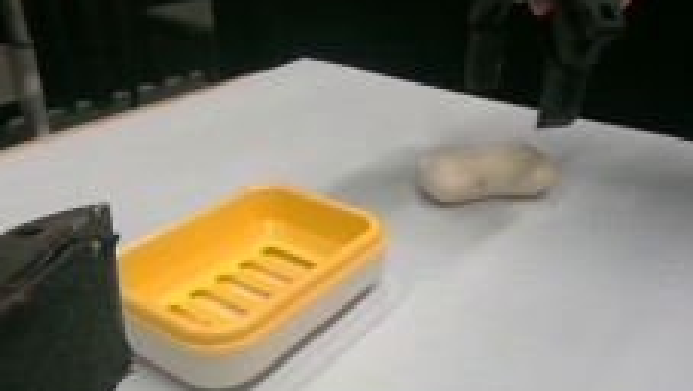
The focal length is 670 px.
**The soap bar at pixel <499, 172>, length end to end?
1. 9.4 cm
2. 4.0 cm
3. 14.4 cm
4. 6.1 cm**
1

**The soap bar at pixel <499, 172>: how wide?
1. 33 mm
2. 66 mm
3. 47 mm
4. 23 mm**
1

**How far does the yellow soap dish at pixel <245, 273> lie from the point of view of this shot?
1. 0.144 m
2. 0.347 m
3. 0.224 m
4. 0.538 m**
2

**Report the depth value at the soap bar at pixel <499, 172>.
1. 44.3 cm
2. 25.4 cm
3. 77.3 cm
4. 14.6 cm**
1

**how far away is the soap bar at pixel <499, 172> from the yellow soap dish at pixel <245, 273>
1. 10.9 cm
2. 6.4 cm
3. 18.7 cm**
3

